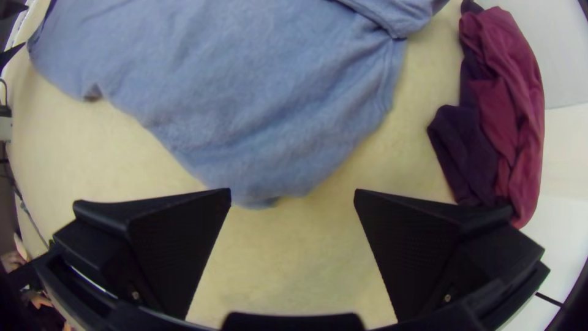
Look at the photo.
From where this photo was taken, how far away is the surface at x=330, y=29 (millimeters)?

169 mm

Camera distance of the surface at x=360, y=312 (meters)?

0.171 m

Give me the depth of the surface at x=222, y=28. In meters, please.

0.158 m

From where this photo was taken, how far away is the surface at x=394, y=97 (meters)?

0.175 m

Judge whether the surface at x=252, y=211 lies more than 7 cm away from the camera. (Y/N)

Y

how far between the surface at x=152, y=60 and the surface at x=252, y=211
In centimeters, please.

16.3 cm

